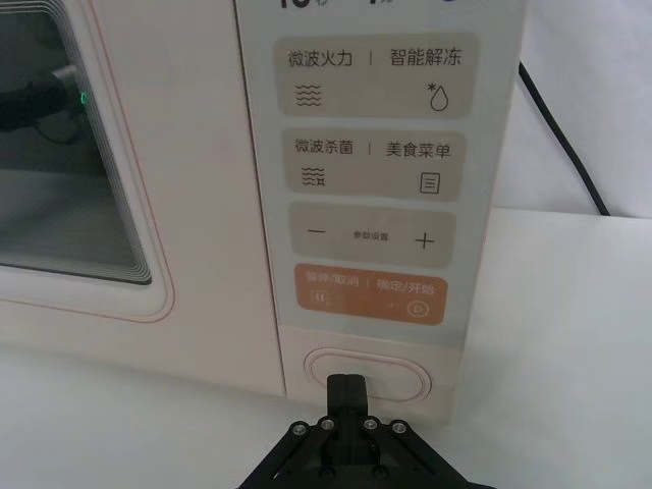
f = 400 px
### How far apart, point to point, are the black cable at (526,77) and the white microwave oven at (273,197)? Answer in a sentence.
The distance from the black cable at (526,77) to the white microwave oven at (273,197) is 312 millimeters.

